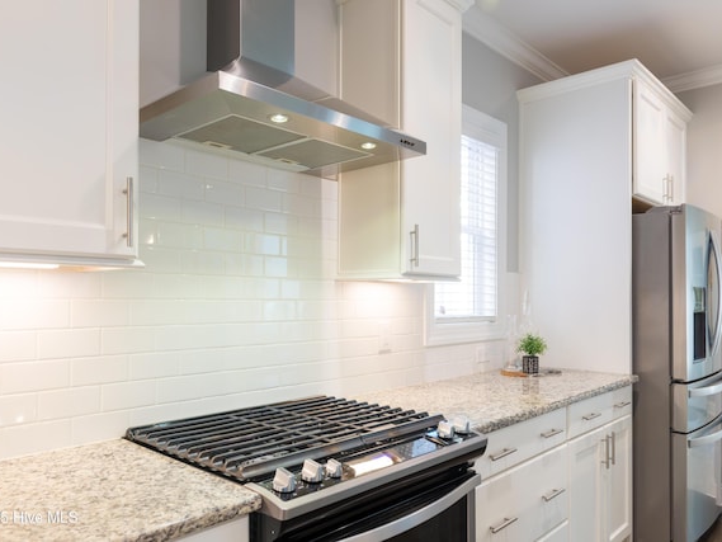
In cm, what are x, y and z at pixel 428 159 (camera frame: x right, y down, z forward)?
(26, -44, 232)

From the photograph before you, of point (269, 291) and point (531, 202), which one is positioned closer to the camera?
point (269, 291)

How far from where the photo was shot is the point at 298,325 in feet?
7.33

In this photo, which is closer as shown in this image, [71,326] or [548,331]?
[71,326]

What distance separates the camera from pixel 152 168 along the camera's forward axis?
5.97ft

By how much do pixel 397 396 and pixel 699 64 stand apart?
3052mm

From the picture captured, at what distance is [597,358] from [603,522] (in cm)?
84

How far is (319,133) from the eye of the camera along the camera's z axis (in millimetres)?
1759

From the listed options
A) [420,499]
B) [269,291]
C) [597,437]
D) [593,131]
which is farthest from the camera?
[593,131]

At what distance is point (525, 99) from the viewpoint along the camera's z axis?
11.4 feet

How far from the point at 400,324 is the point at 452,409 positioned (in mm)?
579

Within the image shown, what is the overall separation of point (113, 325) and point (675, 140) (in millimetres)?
3526

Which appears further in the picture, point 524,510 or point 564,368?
point 564,368

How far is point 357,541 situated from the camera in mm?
1366

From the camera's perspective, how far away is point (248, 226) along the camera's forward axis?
2073 millimetres

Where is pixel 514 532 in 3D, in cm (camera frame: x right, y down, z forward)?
(56, 95, 212)

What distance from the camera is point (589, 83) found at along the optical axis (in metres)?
3.23

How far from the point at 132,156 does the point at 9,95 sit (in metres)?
0.28

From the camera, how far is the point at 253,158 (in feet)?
6.72

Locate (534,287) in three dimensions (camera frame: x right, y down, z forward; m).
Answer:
(1.01, 0.10, 3.41)

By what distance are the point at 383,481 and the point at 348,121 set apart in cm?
100

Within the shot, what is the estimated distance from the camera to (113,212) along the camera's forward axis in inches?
54.4

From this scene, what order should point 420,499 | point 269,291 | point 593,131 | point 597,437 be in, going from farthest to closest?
point 593,131, point 597,437, point 269,291, point 420,499
